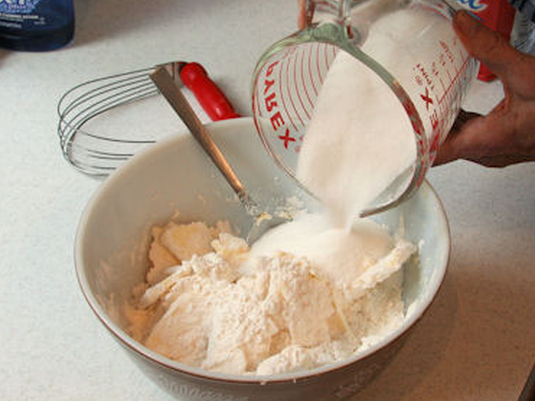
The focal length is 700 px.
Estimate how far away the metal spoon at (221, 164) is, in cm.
75.6
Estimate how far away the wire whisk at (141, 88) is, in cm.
93.1
